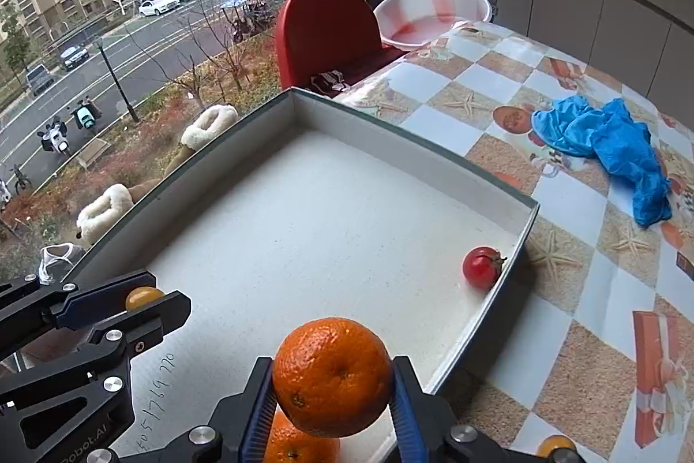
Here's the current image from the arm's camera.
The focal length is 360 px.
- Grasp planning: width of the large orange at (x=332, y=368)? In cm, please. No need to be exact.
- Approx. 4 cm
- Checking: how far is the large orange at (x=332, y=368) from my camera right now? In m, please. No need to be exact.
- Approx. 0.10 m
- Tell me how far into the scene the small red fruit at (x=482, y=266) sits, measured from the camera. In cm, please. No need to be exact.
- Approx. 18 cm
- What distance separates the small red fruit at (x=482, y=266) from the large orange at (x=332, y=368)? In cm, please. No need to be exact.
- Approx. 12 cm
